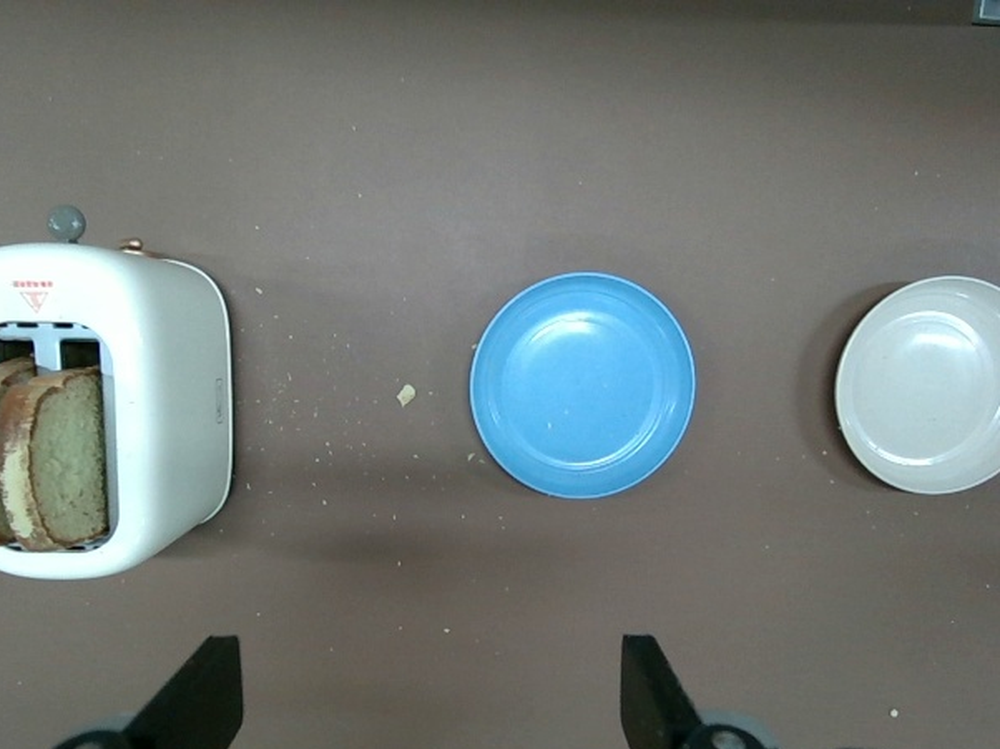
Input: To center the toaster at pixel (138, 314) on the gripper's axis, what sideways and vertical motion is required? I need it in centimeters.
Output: 20.6 left; 9.9 up
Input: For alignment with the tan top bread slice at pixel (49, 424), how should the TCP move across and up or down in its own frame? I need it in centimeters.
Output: 23.4 left; 3.4 up
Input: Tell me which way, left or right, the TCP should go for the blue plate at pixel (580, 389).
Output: right
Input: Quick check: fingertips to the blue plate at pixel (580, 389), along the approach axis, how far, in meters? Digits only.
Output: 0.420
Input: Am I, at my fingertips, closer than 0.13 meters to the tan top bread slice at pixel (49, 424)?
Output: no
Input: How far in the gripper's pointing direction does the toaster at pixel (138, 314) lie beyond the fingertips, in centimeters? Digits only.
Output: 25.6
